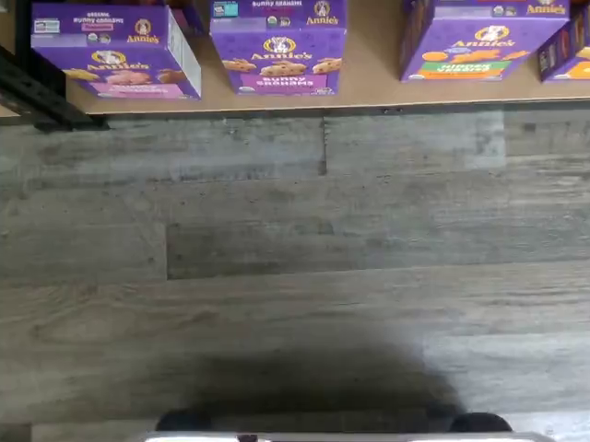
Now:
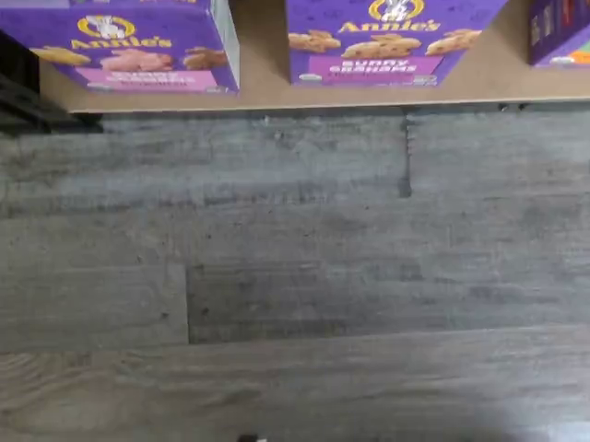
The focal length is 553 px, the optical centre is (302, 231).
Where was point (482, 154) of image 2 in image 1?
[377, 145]
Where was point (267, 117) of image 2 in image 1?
[225, 118]
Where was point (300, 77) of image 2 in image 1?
[240, 89]
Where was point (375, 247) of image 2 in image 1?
[301, 210]
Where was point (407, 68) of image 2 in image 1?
[307, 82]
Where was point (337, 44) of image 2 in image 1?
[254, 67]
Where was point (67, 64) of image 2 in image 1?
[85, 80]
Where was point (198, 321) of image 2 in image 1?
[174, 264]
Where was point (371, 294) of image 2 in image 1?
[297, 244]
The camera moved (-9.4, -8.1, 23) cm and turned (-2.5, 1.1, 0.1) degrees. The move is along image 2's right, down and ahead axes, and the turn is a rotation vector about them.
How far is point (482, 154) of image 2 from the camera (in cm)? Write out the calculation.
In image 1: (377, 145)
Lens distortion: small
Without the rotation = (377, 145) rotated by (2.5, -1.1, -0.1) degrees = (367, 120)
Parallax in x = 367 − 482 = -115 px
Pixels from centre = 367 − 302 = 65 px
Depth = (focal length × move right − pixels from centre × move ahead) / parallax = (553 × (-9.4) − 65 × 23) / (-115) = (-5198.2 − 1495) / (-115) = -6693.2 / (-115) = 58.2 cm
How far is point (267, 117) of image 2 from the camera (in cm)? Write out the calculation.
In image 1: (225, 118)
Lens distortion: small
Without the rotation = (225, 118) rotated by (2.5, -1.1, -0.1) degrees = (213, 92)
Parallax in x = 213 − 267 = -54 px
Pixels from centre = 213 − 302 = -89 px
Depth = (focal length × move right − pixels from centre × move ahead) / parallax = (553 × (-9.4) − (-89) × 23) / (-54) = (-5198.2 − (-2047)) / (-54) = -3151.2 / (-54) = 58.4 cm
